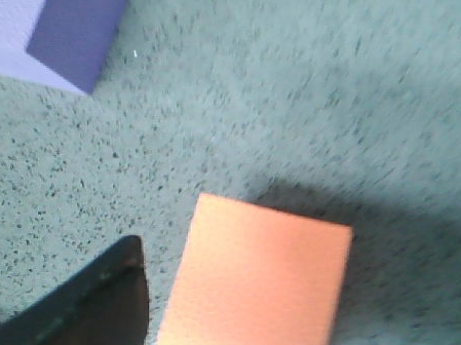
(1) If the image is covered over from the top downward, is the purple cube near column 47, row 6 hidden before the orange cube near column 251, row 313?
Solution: yes
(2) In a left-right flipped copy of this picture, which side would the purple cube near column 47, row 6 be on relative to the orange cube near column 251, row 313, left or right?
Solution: right
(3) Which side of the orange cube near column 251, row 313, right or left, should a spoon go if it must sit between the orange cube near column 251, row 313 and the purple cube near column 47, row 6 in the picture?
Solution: left
